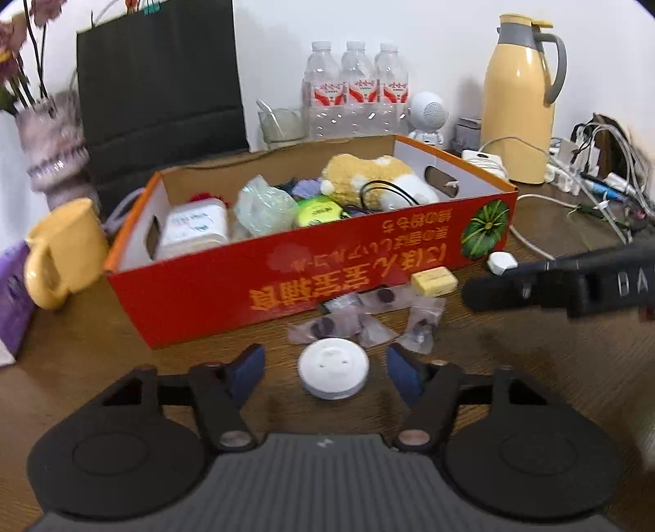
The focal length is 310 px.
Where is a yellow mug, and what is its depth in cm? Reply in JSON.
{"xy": [69, 248], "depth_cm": 23.3}
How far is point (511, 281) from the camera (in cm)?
14.2
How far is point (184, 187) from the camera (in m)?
0.344
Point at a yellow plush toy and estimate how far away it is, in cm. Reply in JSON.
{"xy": [346, 172], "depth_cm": 30.0}
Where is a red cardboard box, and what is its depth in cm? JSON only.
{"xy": [235, 285], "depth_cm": 18.7}
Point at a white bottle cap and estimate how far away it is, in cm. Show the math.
Pixel: (333, 366)
Edge pixels: (297, 368), (368, 368)
Size in the image = 368 - 297 = 71 px
Physical size: about 4.1 cm
Distance from the camera = focal length * physical size / size in the image = 310 * 4.1 / 71 = 17.9 cm
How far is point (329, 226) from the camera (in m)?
0.184
